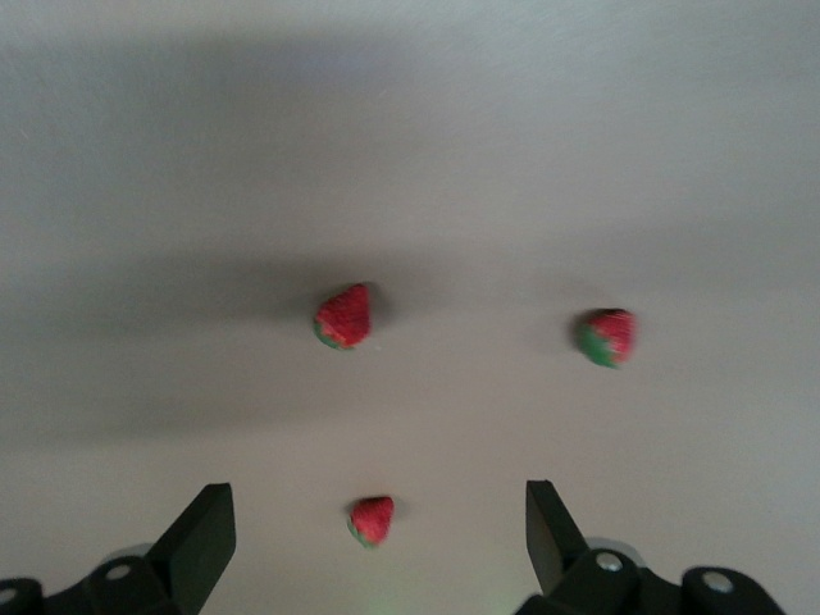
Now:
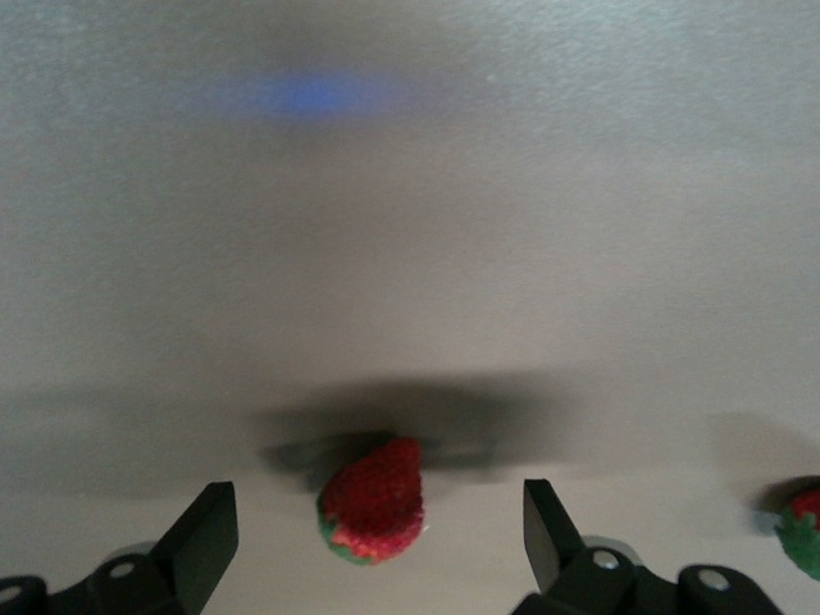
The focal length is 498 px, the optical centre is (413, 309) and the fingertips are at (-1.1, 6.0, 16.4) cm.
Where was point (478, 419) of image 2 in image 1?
[399, 273]
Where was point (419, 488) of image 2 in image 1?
[367, 312]
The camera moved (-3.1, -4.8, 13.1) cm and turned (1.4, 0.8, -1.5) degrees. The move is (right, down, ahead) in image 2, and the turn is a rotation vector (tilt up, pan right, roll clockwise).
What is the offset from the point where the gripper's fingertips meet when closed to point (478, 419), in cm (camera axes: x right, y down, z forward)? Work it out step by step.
Same point in image 1: (399, 273)
Lens distortion: small
With the camera's turn undone = (399, 273) rotated by (-1.4, -0.8, 1.5) degrees = (393, 285)
Parallax in y = 285 - 419 = -134 px
Pixels from centre = 285 - 309 = -24 px
Depth = (focal length * move down - pixels from centre * move ahead) / parallax = (498 * (-4.8) - (-24) * 13.1) / (-134) = (-2390.4 - (-314.4)) / (-134) = -2076 / (-134) = 15.5 cm
Right of the camera = (x - centre x) * depth / focal length = (478 - 413) * 15.5 / 498 = 2.0 cm
Down from the camera = (y - centre y) * depth / focal length = (419 - 309) * 15.5 / 498 = 3.4 cm
Offset = (right, down, depth) - fingertips = (2.0, 3.4, 15.5) - (-1.1, 6.0, 16.4) = (3.1, -2.6, -0.9) cm
If I closed now, would that point be between the fingertips? no
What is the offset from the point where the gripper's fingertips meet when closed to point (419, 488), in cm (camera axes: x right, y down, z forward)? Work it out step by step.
Same point in image 1: (367, 312)
Lens distortion: small
With the camera's turn undone = (367, 312) rotated by (-1.4, -0.8, 1.5) degrees = (360, 323)
Parallax in y = 323 - 488 = -165 px
Pixels from centre = 323 - 309 = 14 px
Depth = (focal length * move down - pixels from centre * move ahead) / parallax = (498 * (-4.8) - 14 * 13.1) / (-165) = (-2390.4 - 183.4) / (-165) = -2573.8 / (-165) = 15.6 cm
Right of the camera = (x - centre x) * depth / focal length = (419 - 413) * 15.6 / 498 = 0.2 cm
Down from the camera = (y - centre y) * depth / focal length = (488 - 309) * 15.6 / 498 = 5.6 cm
Offset = (right, down, depth) - fingertips = (0.2, 5.6, 15.6) - (-1.1, 6.0, 16.4) = (1.3, -0.4, -0.8) cm
If I closed now, would that point be between the fingertips? yes
